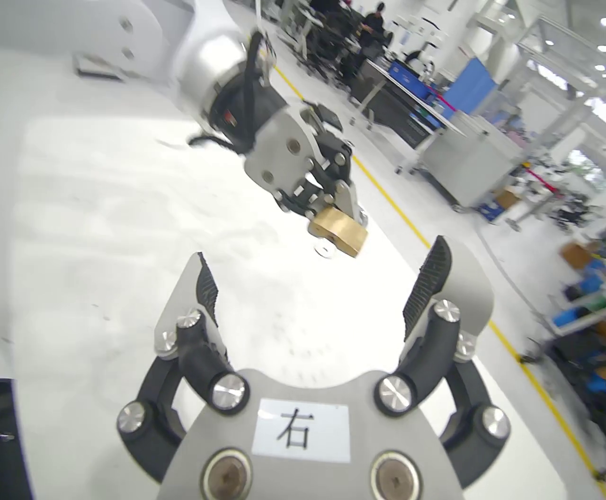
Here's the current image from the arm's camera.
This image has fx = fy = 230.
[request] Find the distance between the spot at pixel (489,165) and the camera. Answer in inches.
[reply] 100.8
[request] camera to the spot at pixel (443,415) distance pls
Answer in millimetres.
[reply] 313
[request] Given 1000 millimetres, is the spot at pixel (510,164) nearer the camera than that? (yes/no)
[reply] No.
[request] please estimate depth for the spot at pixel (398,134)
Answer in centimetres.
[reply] 288.3
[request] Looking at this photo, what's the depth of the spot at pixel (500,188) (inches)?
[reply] 110.4
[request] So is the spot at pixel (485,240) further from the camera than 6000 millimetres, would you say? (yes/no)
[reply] No.
